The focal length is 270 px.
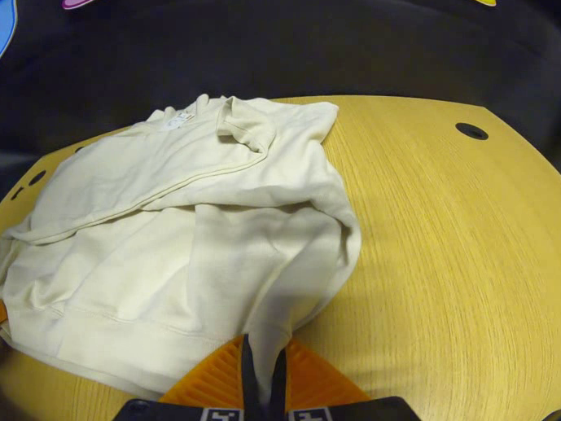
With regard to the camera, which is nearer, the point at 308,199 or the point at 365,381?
the point at 365,381

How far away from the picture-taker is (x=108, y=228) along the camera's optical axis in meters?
0.23

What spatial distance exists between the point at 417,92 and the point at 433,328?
47.1 cm

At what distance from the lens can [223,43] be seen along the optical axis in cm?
32.2

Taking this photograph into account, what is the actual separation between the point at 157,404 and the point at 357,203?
0.22m

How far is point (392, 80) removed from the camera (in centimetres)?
39.0

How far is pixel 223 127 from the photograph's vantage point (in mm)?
269

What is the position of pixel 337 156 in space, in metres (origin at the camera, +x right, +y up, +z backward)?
(0.064, 0.068, -0.283)

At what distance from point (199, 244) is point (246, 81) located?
0.36 m

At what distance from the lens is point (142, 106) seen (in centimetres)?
42.3

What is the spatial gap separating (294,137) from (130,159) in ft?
0.73

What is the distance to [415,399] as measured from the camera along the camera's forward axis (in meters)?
0.10

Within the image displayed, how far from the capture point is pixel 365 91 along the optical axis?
42.1 centimetres

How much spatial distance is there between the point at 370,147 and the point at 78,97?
21.04 inches

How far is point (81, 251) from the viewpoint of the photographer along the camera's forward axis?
0.645 feet

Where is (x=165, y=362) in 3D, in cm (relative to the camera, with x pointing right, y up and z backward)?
(-6.9, -10.6, -12.4)

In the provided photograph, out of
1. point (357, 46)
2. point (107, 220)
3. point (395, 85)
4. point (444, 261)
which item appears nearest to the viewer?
point (444, 261)

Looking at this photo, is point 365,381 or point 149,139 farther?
point 149,139

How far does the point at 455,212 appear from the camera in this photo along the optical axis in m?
0.20

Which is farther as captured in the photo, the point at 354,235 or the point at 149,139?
the point at 149,139

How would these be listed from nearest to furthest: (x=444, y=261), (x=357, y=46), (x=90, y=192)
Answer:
1. (x=444, y=261)
2. (x=90, y=192)
3. (x=357, y=46)

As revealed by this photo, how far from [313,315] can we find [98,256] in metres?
0.20

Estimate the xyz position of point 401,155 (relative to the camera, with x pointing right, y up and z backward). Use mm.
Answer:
(141, 73, -275)
